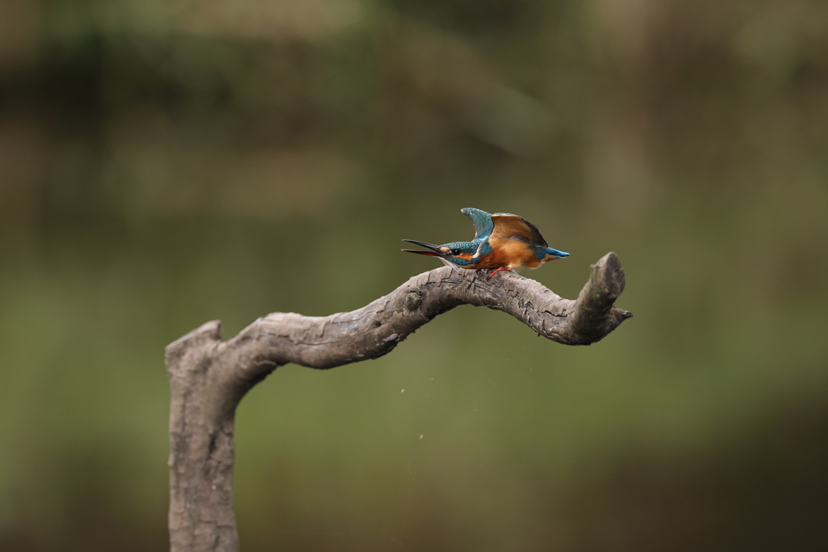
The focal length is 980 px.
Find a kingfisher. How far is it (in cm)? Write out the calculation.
Location: (493, 245)
Opposite edges: (403, 250), (568, 253)
Size in pixels = √((568 − 403)² + (253 − 250)²) = 165 px
Real size ≈ 16.0 cm
Depth = focal length × real size / size in pixels = 980 × 16.0 / 165 = 95.0 cm
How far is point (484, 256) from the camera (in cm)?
93.5
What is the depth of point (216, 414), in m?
1.264
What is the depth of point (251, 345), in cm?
120.9
